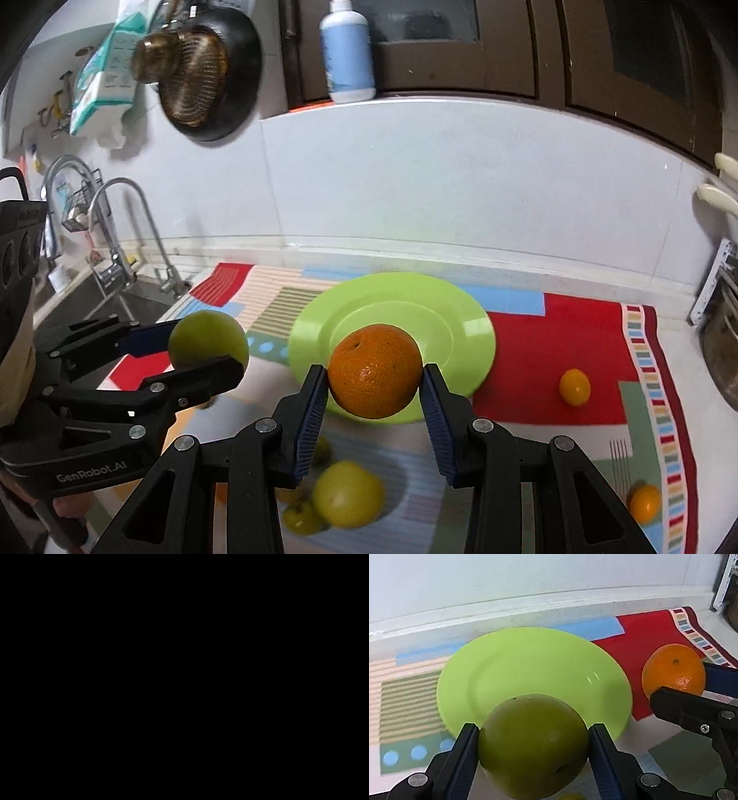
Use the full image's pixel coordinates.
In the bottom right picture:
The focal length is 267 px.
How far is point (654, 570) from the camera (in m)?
0.434
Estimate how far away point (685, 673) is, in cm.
13.3
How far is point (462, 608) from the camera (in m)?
0.350
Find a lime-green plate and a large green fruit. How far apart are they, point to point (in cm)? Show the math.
Lime-green plate: pixel (493, 652), depth ≈ 34.3 cm
Large green fruit: pixel (531, 743), depth ≈ 9.6 cm
Offset in the image plane ≈ 6.7 cm
Depth offset = 34.3 - 9.6 = 24.7 cm
Total distance = √(offset in the image plane² + depth offset²) = √(6.7² + 24.7²) = 25.6 cm
